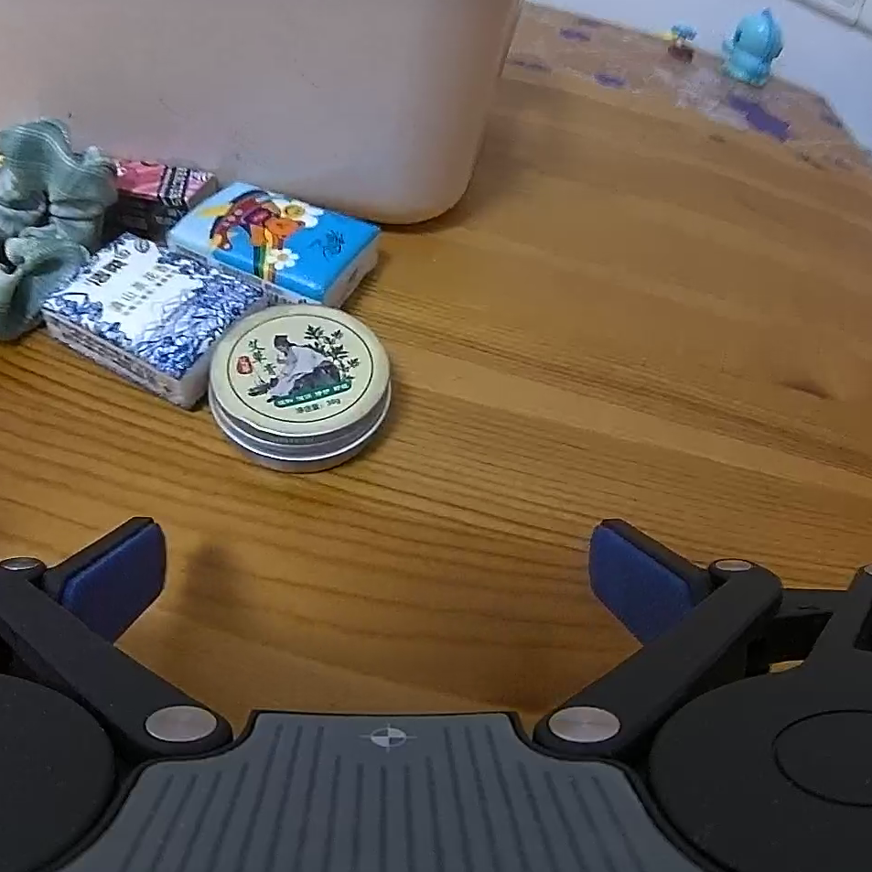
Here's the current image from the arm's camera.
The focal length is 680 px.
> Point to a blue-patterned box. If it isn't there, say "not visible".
148,311
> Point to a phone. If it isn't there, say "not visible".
not visible
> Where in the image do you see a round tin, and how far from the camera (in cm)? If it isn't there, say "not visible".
299,385, 19.5 centimetres
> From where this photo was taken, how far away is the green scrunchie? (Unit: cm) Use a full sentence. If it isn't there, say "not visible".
The green scrunchie lies at roughly 23.2 centimetres from the camera.
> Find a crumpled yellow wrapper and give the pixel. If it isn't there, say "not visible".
not visible
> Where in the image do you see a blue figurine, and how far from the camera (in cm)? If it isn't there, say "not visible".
748,46, 50.3 centimetres
